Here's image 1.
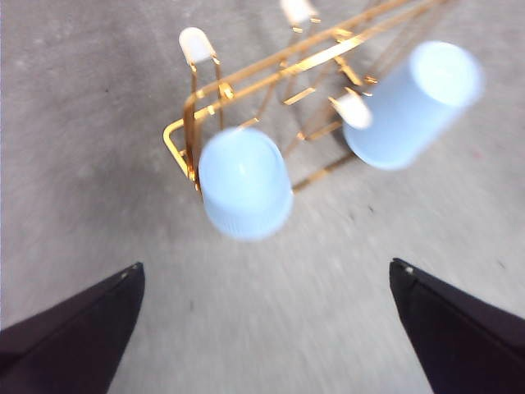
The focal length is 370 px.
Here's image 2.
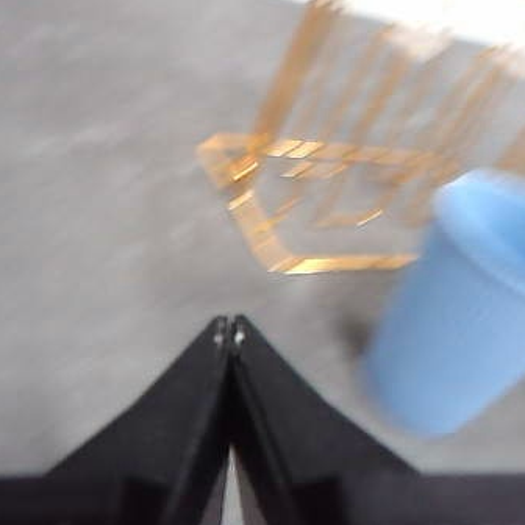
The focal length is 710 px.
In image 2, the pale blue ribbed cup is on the right.
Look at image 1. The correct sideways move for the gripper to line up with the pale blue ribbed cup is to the right.
